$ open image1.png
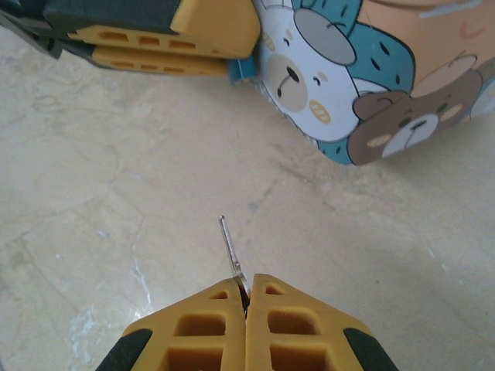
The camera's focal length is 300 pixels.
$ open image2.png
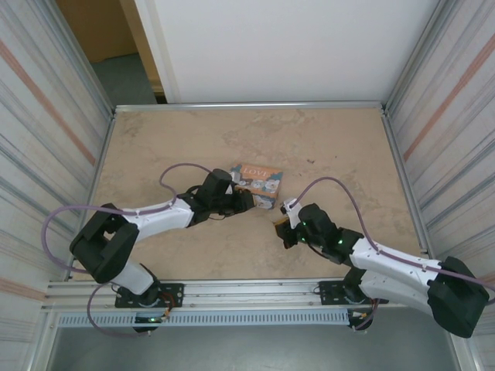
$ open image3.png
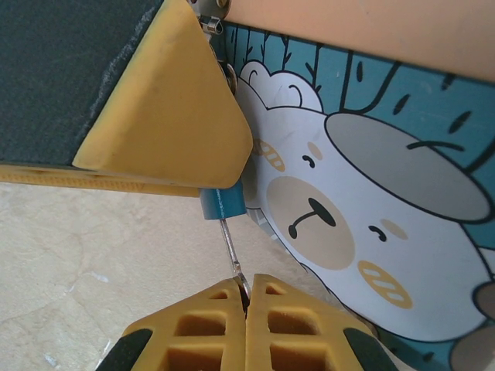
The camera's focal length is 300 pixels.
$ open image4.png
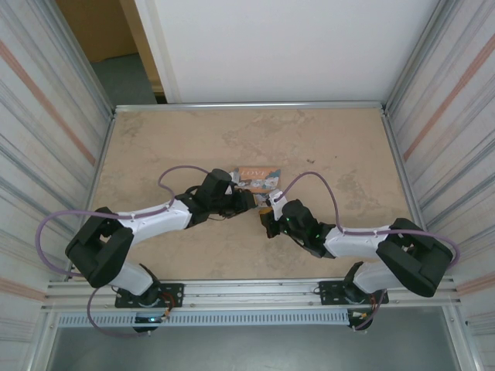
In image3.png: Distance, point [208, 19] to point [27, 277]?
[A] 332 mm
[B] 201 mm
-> B
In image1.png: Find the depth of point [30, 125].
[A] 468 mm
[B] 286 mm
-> B
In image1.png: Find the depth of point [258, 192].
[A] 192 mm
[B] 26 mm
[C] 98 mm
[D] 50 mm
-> A
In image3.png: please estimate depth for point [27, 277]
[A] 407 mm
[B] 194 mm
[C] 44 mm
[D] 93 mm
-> B
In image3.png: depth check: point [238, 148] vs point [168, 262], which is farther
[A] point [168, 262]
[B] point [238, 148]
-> A
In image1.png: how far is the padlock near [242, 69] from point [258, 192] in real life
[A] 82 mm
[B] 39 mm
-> A
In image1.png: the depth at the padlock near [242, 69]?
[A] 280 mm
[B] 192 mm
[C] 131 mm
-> C
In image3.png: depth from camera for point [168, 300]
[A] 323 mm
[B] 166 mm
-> B
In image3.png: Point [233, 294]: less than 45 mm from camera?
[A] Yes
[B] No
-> B
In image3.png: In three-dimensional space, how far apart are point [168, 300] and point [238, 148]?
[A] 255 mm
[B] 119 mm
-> B
